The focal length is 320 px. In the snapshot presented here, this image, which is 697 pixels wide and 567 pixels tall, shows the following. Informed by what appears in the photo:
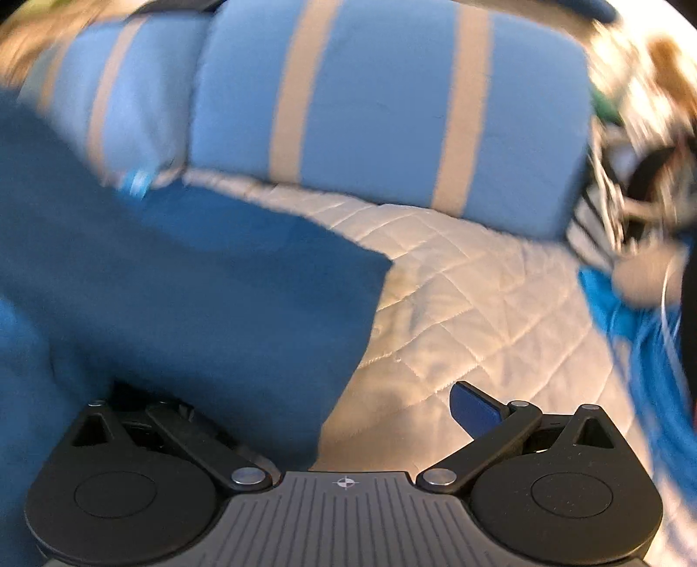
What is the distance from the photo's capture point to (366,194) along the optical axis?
39.9 centimetres

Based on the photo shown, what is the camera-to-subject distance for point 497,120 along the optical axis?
320 mm

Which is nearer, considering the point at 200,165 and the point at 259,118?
the point at 259,118

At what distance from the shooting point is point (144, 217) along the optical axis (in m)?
0.31

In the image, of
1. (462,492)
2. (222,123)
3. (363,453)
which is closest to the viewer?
(462,492)

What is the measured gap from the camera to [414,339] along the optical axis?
23.0 centimetres

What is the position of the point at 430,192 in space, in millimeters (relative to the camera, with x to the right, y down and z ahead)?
(103, -138, 380)

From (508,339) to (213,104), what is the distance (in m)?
0.47

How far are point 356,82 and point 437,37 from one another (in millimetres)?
122

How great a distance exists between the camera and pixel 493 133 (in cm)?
32.7

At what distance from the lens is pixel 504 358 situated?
224 mm

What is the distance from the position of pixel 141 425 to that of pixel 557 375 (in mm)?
263

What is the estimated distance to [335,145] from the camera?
37.5 cm

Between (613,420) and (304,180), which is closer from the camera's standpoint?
(613,420)

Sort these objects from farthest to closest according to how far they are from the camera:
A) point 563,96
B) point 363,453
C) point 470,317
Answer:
point 563,96, point 470,317, point 363,453

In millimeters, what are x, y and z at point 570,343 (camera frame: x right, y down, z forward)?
(199, 34, 243)

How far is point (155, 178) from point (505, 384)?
530 millimetres

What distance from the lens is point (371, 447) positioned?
0.539 feet

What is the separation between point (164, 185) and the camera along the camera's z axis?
370mm

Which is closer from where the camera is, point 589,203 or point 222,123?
point 589,203

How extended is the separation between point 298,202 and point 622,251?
1.345ft

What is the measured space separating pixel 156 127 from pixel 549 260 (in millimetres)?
589

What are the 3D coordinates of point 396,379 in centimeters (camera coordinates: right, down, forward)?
(3.1, 4.6, 20.2)
